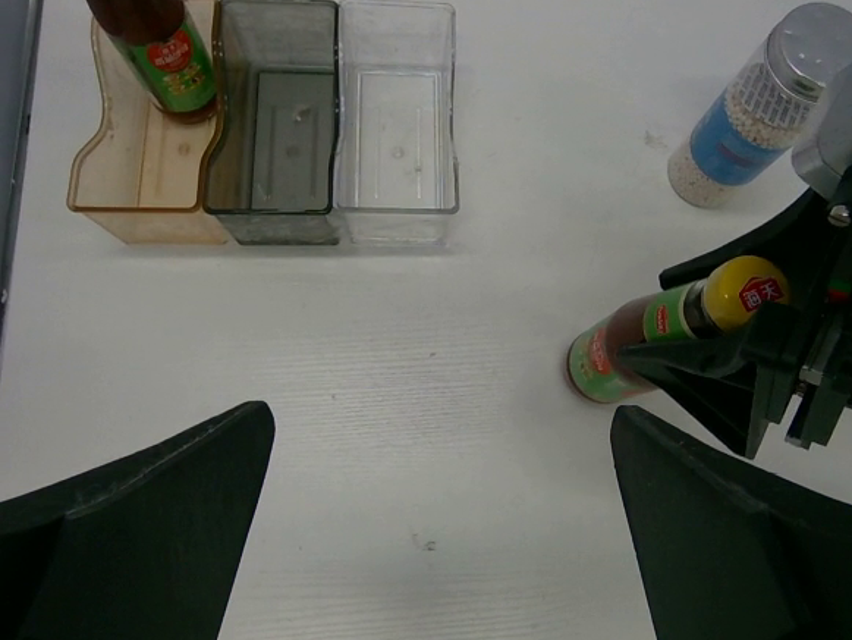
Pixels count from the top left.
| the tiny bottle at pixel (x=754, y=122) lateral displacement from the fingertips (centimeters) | right: 18.5 |
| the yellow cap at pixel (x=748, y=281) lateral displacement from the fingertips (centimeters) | right: 11.8 |
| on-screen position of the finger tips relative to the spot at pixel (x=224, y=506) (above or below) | above |
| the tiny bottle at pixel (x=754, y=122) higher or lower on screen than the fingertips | higher |
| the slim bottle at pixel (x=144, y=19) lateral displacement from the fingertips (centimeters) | left: 18.4 |
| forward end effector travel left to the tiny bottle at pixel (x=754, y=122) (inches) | 9.9 |
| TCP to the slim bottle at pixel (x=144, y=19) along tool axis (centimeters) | 27.9 |
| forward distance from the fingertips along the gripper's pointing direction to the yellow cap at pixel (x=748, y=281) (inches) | 3.2 |
